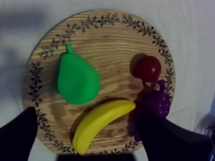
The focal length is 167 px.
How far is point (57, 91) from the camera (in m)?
0.308
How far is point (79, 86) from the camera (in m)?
0.261
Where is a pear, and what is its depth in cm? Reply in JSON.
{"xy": [76, 79], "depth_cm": 26.3}
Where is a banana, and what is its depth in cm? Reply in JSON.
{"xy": [102, 124], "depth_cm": 30.4}
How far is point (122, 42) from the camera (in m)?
0.312
